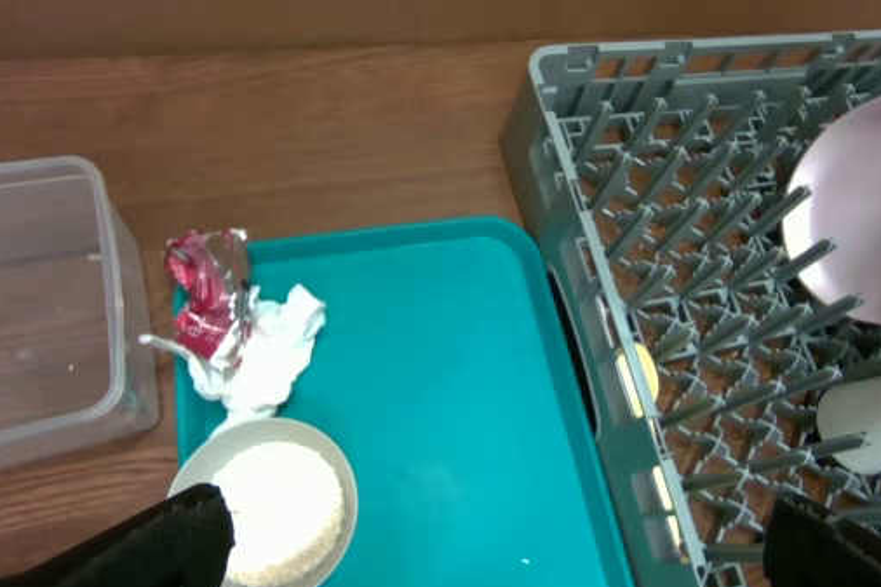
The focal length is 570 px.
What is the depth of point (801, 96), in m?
0.593
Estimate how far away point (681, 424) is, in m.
0.468
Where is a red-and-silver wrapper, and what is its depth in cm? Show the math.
Position in the image: (206, 255)
Edge pixels: (184, 305), (248, 300)
Span in the image = sqrt((248 - 184)^2 + (305 - 300)^2) = 64 px
Physical span: about 4.4 cm
Distance from the camera = focal length * physical span / span in the image = 570 * 4.4 / 64 = 39.2 cm
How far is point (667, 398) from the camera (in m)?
0.483
